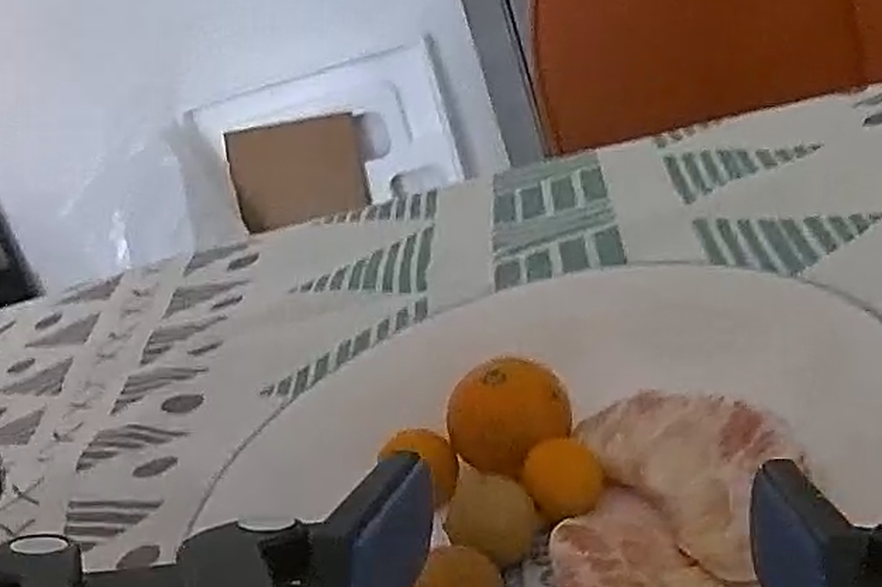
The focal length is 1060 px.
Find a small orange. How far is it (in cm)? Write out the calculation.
Position in the image: (512, 404)
Opposite edges: (458, 452), (555, 374)
Size in the image = √((555 - 458)² + (452 - 374)²) = 124 px
Physical size ≈ 3.7 cm
Depth = focal length × physical size / size in the image = 1060 × 3.7 / 124 = 31.6 cm
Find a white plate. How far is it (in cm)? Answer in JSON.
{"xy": [817, 361], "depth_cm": 28.9}
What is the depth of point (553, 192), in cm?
51.0
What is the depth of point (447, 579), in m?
0.251
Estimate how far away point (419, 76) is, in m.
1.736
